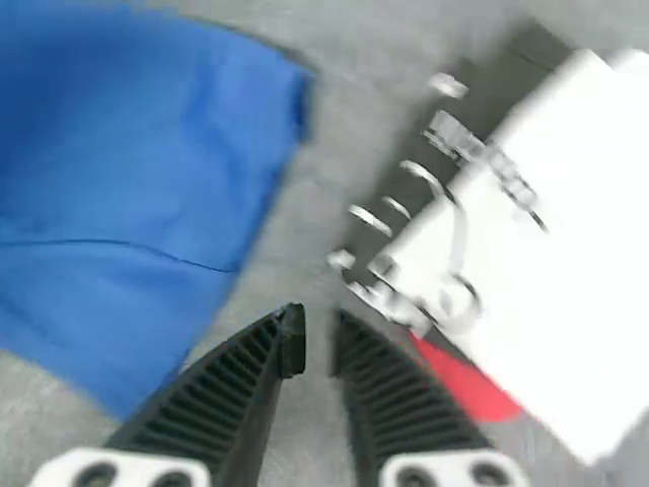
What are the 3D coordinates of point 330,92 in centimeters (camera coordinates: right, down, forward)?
(0.5, -8.6, 26.9)

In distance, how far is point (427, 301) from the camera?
0.22m

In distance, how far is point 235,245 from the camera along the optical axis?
0.883ft

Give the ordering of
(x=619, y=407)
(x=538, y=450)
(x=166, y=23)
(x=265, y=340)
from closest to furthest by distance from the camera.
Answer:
1. (x=265, y=340)
2. (x=619, y=407)
3. (x=166, y=23)
4. (x=538, y=450)

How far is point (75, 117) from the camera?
24.9cm

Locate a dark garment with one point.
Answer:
(528,47)

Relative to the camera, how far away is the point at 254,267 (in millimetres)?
272

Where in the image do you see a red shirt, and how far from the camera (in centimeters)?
[460, 381], 26.8 centimeters

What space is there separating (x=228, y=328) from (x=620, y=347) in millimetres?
203

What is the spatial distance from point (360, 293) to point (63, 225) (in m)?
0.16

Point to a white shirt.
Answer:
[548,264]

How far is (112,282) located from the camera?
258mm

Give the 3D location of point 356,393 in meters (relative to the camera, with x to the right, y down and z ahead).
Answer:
(0.007, 0.032, 0.096)

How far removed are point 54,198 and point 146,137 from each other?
5.8 centimetres

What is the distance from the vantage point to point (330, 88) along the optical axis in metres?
0.27

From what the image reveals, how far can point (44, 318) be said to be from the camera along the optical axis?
0.25 meters

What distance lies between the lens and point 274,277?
0.898 ft

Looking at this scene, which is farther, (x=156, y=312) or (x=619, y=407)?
(x=156, y=312)

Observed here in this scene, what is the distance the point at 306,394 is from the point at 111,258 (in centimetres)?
13.9

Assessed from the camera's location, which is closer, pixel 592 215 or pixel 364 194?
pixel 592 215
